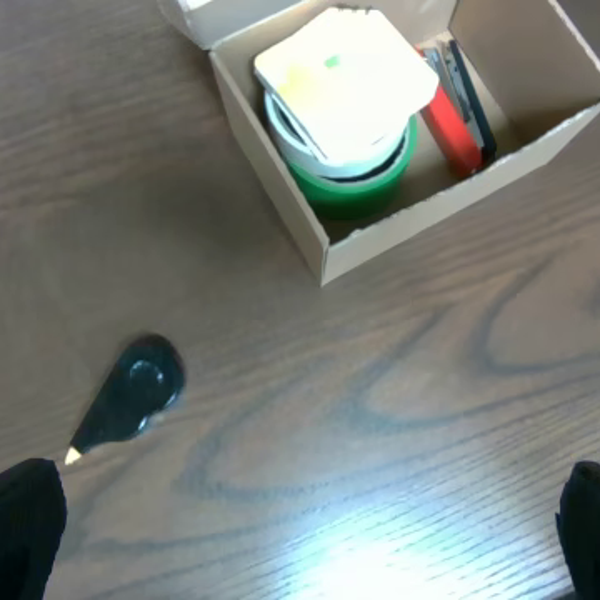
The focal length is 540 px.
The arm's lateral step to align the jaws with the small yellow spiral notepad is 2.4 cm right.
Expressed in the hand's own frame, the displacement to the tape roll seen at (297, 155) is 0.5 cm left, 1.0 cm up and 24.8 cm forward.
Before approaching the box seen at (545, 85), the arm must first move 15.4 cm right and 4.4 cm up.
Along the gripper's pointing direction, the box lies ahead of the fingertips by 30.2 cm.
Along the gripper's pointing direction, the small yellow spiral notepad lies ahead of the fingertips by 25.8 cm.
